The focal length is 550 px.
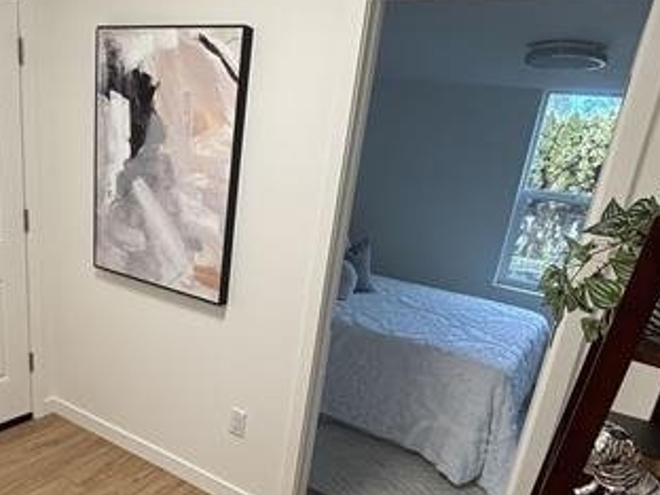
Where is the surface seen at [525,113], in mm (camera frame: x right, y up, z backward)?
(1549, 1025, -4971)

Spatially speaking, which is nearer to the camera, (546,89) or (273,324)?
(273,324)

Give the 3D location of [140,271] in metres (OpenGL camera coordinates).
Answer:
(-0.83, -0.12, -2.31)

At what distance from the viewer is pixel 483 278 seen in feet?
16.6

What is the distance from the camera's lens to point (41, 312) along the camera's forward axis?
8.59ft

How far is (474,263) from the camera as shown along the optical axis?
510cm

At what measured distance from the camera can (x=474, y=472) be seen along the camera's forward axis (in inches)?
103

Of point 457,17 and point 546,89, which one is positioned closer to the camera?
point 457,17

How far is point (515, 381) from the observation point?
270 centimetres

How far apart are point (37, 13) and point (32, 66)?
22cm

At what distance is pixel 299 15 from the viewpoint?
195 cm

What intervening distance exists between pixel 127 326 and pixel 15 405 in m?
0.80

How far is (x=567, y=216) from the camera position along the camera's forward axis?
16.0 feet

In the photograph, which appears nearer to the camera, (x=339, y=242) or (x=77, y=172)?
(x=339, y=242)

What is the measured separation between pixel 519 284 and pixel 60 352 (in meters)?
3.80

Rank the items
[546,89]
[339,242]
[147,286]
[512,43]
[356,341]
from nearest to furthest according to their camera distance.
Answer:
[339,242] < [147,286] < [356,341] < [512,43] < [546,89]

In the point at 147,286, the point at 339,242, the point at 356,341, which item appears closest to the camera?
the point at 339,242

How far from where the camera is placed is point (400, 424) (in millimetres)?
2811

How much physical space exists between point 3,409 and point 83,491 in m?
0.72

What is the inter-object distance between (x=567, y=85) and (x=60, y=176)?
12.5 ft

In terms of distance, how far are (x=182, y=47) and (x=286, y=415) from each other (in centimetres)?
143

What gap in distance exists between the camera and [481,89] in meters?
5.08

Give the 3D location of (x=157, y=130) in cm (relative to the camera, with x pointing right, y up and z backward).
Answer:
(-69, 44, -220)
